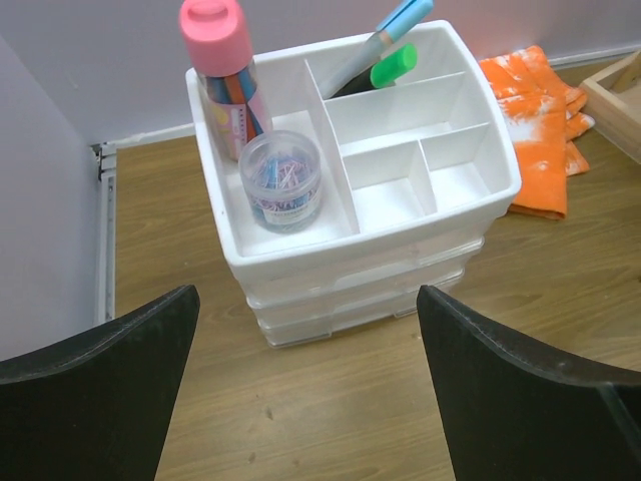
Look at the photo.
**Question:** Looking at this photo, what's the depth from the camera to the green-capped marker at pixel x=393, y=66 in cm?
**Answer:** 29.6

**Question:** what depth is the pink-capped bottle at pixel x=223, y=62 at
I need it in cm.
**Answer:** 25.6

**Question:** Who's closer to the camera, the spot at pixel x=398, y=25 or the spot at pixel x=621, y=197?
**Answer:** spot at pixel x=398, y=25

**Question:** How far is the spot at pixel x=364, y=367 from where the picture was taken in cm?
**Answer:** 46.3

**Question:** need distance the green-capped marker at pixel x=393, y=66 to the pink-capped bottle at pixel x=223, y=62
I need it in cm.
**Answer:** 12.6

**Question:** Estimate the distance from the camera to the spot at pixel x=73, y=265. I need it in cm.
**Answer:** 51.8

